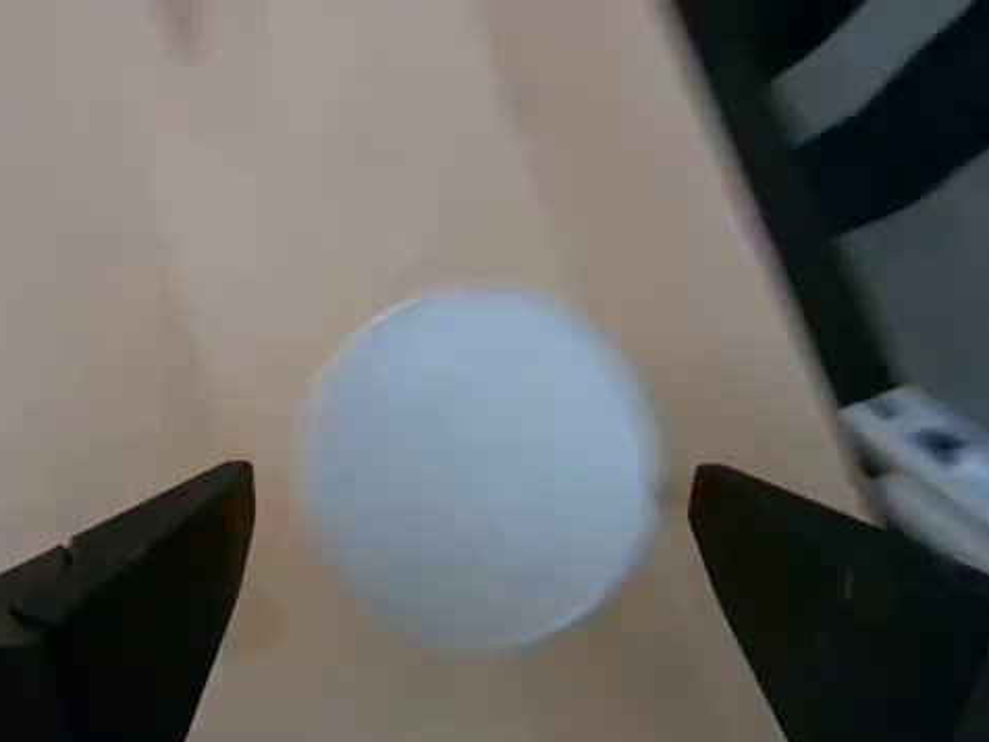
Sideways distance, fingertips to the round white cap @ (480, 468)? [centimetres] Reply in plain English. The sideways correction needed to align the end effector with the round white cap @ (480, 468) is 0.3 cm to the left.
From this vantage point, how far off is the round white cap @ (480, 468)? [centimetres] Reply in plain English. The estimated depth of the round white cap @ (480, 468) from the camera is 8.7 cm.
